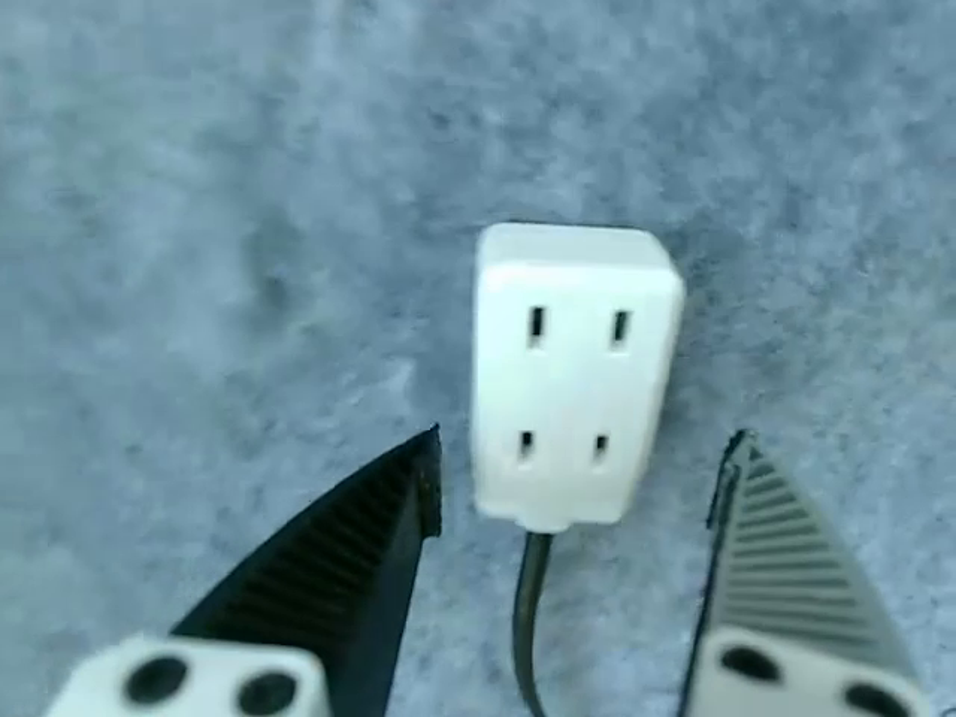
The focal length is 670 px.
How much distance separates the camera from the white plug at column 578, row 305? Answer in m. ~0.096 m
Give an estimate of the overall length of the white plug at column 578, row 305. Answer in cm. ~5.2 cm
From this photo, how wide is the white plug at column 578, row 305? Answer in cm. ~2.9 cm
